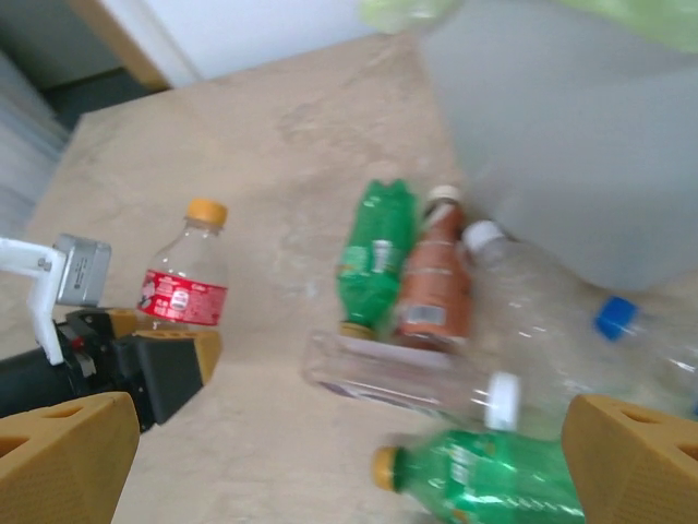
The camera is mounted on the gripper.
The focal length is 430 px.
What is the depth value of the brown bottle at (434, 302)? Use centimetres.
32.1 centimetres.

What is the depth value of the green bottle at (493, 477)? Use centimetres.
26.1 centimetres.

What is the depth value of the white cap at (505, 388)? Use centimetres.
28.5 centimetres.

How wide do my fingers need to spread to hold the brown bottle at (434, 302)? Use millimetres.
48 millimetres.

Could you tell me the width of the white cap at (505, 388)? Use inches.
0.8 inches.

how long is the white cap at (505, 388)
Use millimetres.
37 millimetres.

